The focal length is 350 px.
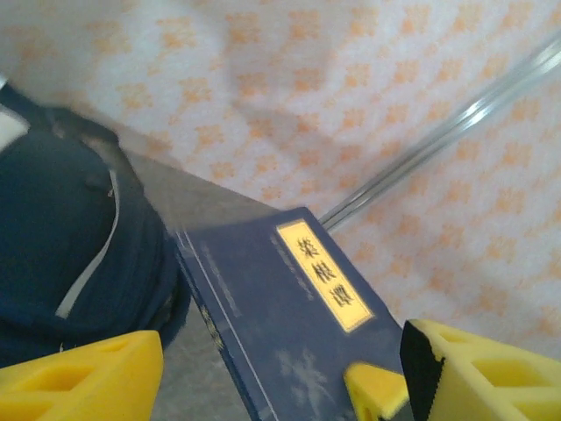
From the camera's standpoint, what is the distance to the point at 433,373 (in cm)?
7.6

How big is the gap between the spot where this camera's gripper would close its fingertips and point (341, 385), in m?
0.138

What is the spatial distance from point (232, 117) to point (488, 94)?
1.717ft

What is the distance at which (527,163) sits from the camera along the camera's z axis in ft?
2.090

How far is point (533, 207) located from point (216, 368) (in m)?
0.603

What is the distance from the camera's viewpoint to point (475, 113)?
2.352 feet

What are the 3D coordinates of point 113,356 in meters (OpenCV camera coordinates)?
(-0.035, 0.032, 0.075)

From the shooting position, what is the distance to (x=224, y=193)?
74.0 centimetres

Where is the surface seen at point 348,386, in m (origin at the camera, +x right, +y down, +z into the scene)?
(0.044, 0.105, 0.206)

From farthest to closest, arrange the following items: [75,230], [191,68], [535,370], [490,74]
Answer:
[490,74]
[191,68]
[75,230]
[535,370]

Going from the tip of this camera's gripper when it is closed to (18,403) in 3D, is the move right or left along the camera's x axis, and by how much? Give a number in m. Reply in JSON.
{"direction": "left", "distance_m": 0.046}

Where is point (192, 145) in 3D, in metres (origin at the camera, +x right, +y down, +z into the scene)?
(-0.158, -0.124, 0.648)

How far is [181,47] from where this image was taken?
506 millimetres

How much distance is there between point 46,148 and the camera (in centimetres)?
39.2

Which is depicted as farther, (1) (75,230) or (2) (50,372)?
(1) (75,230)

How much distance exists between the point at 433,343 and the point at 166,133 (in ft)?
2.004

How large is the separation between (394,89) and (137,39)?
1.492 ft

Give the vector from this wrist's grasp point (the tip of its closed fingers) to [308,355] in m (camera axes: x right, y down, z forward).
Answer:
(0.019, 0.053, 0.115)

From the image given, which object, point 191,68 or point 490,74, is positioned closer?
point 191,68

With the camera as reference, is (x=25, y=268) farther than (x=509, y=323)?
No

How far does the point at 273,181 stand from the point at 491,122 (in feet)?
1.550

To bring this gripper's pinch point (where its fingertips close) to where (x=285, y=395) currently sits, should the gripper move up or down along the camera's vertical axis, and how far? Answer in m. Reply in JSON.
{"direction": "down", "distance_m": 0.066}

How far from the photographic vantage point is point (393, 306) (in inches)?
29.19

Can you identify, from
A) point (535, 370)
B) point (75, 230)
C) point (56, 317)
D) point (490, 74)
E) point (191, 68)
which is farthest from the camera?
point (490, 74)

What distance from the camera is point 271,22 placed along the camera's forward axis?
50.7 cm

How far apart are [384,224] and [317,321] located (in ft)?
2.094

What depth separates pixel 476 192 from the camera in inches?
27.10
